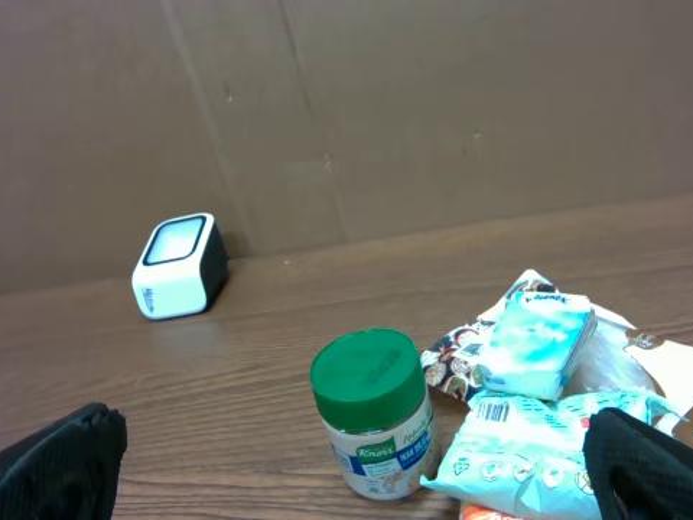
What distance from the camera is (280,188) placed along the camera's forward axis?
0.645 meters

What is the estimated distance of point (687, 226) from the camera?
18.57 inches

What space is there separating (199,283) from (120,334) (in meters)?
0.125

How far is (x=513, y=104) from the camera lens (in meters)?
0.534

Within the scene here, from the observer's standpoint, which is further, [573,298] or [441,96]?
[441,96]

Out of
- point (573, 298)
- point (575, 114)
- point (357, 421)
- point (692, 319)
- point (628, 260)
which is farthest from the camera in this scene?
point (575, 114)

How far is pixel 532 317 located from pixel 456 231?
32.0 centimetres

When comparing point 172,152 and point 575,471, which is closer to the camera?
point 575,471

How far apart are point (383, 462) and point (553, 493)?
0.091 meters

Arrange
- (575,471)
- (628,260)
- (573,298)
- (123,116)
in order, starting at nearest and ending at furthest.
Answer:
1. (575,471)
2. (573,298)
3. (628,260)
4. (123,116)

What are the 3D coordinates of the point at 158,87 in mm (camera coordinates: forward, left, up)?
(611, 243, 223)

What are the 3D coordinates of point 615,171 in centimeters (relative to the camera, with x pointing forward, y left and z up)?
(54.5, -32.2, 10.6)

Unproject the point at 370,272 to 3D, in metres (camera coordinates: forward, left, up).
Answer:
(0.560, -0.029, -0.015)

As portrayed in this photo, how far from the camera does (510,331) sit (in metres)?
0.287

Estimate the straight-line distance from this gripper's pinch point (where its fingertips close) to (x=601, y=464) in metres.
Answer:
0.047

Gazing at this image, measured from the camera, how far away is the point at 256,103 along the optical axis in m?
0.595

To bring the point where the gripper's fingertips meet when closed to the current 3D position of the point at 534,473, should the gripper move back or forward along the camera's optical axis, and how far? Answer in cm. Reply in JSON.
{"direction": "forward", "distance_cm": 12.2}

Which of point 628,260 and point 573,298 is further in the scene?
point 628,260

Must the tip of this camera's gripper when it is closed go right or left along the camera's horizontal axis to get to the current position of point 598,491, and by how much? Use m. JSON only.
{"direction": "right", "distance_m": 0.046}

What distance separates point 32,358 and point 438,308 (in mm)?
493

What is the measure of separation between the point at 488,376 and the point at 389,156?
375 mm

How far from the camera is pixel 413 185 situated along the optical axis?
23.79 inches

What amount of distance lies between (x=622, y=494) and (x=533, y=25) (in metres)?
0.528

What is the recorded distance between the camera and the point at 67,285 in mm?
806

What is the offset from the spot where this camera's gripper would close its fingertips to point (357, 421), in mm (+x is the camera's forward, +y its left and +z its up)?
(156, -3, -52)

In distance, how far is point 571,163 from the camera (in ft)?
1.811

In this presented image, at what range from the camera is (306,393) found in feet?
1.288
